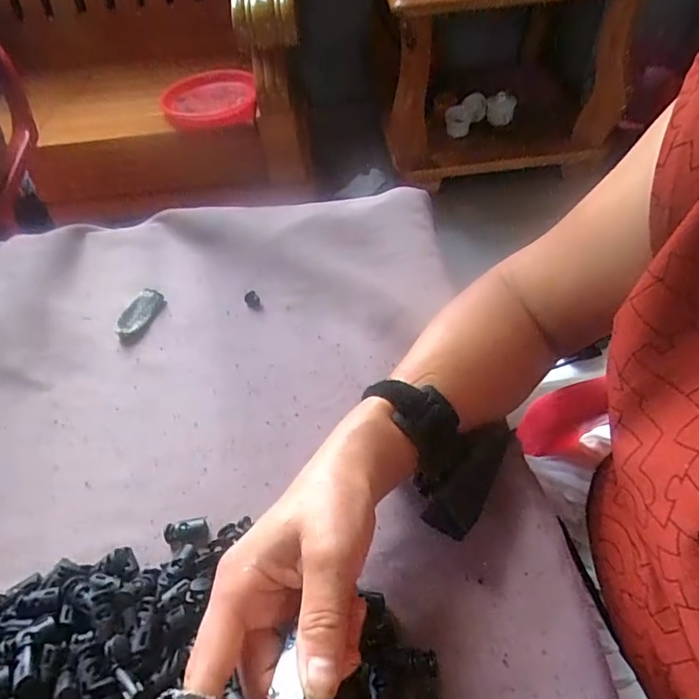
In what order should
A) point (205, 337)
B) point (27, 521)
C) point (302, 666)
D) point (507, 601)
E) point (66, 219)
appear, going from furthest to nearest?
point (66, 219)
point (205, 337)
point (27, 521)
point (507, 601)
point (302, 666)

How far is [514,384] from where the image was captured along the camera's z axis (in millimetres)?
360

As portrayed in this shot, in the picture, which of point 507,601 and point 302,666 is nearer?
point 302,666

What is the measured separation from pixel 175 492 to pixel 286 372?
12.9 centimetres

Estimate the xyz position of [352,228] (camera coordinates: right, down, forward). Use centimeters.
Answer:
(0.3, -12.4, 51.6)

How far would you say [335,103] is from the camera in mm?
972

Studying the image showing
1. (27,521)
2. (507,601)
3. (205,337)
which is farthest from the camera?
(205,337)

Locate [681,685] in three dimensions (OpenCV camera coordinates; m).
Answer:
(0.174, 0.176, 0.263)

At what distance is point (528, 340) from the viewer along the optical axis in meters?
0.360

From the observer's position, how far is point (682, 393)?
0.240 metres

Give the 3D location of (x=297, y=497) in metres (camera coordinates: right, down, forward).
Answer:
(-0.026, 0.076, 0.257)

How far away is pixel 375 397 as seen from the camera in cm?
31.1

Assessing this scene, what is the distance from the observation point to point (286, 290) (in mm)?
481

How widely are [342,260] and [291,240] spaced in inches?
2.28

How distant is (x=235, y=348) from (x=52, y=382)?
0.160 metres

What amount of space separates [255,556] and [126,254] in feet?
1.392

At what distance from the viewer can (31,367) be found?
445mm

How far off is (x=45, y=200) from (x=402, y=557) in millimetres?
1463

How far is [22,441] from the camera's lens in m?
0.401

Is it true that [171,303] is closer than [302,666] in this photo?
No

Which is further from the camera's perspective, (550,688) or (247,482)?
(247,482)

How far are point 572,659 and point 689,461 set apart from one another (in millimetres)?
137

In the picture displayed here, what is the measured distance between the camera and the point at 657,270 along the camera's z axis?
235 millimetres
